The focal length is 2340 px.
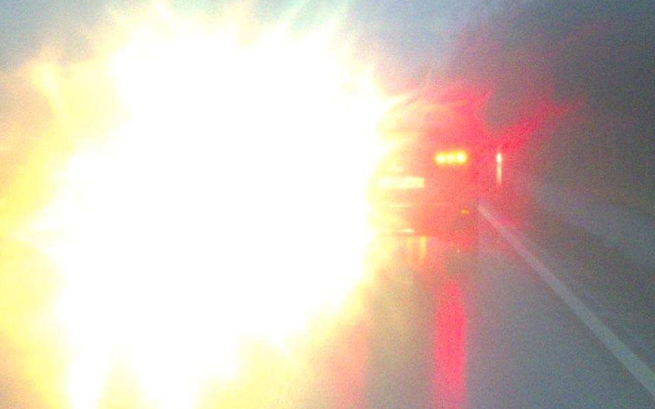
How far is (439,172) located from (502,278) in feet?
4.28

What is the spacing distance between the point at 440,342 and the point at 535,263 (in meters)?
1.32

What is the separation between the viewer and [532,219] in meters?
24.7

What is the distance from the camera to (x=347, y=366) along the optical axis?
81.1 feet

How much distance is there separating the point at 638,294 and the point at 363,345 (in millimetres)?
4431

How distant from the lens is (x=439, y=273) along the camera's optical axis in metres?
24.9

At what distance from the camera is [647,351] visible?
15.5 m

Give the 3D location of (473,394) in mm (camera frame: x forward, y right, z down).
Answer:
(24648, 1535, 1988)

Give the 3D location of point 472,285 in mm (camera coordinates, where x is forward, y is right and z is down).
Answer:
(24714, 1532, 853)

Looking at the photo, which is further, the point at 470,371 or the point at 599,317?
the point at 470,371

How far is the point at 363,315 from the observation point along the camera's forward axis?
81.0 ft

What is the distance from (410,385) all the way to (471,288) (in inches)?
47.6

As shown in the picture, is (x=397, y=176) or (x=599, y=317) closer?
(x=599, y=317)

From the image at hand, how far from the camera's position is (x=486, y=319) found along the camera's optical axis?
81.1 feet

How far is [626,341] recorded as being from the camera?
54.4 ft

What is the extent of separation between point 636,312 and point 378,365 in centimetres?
576

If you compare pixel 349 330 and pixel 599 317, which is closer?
pixel 599 317

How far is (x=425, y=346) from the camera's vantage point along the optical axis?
2467cm

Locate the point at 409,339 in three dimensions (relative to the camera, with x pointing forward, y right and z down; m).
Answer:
(24.64, 0.86, 1.41)

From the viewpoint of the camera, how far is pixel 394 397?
2476 cm

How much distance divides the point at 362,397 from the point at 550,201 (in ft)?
9.39
